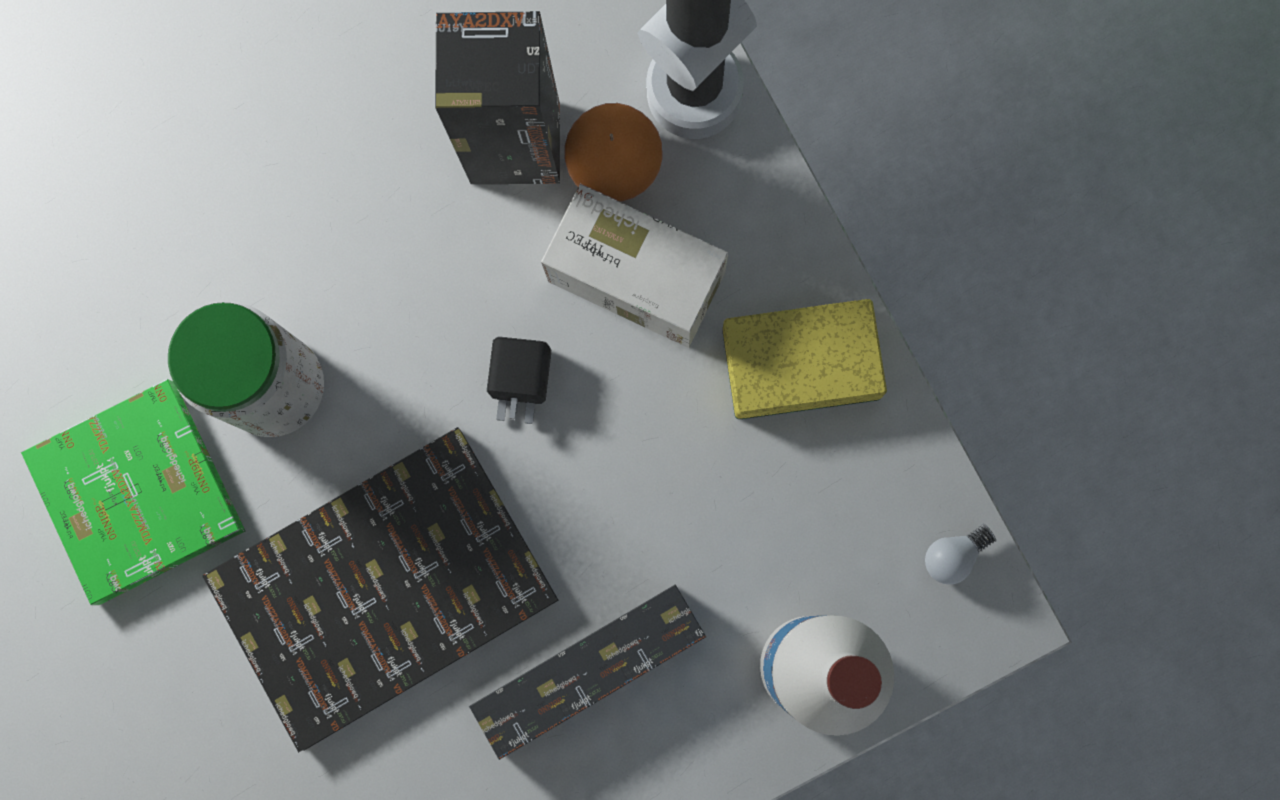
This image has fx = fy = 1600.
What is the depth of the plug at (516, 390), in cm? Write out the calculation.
Real span ≈ 6.1 cm
Opposite edges: (513, 419), (522, 339)
Span in the image = √((522 − 513)² + (419 − 339)²) = 81 px
Distance from the camera = focal length × real span / span in the image = 1600 × 6.1 / 81 = 120.5 cm
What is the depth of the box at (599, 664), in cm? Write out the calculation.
Real span ≈ 17.6 cm
Opposite edges: (484, 733), (690, 610)
Span in the image = √((690 − 484)² + (733 − 610)²) = 240 px
Distance from the camera = focal length × real span / span in the image = 1600 × 17.6 / 240 = 117.3 cm
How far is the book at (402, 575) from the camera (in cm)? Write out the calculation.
Real span ≈ 22.4 cm
Opposite edges: (250, 664), (509, 514)
Span in the image = √((509 − 250)² + (664 − 514)²) = 299 px
Distance from the camera = focal length × real span / span in the image = 1600 × 22.4 / 299 = 119.9 cm
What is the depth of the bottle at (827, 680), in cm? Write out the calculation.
Real span ≈ 7.4 cm
Opposite edges: (827, 616), (827, 734)
Span in the image = 734 − 616 = 118 px
Distance from the camera = focal length × real span / span in the image = 1600 × 7.4 / 118 = 100.3 cm
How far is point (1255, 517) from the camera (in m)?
1.868
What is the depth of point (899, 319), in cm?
190.8
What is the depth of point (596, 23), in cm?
128.4
